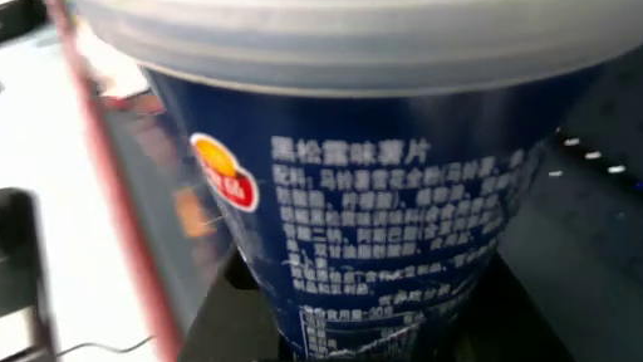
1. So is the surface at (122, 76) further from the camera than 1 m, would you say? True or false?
False
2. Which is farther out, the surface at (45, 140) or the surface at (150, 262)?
The surface at (45, 140)
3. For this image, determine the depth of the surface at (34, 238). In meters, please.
0.511 m
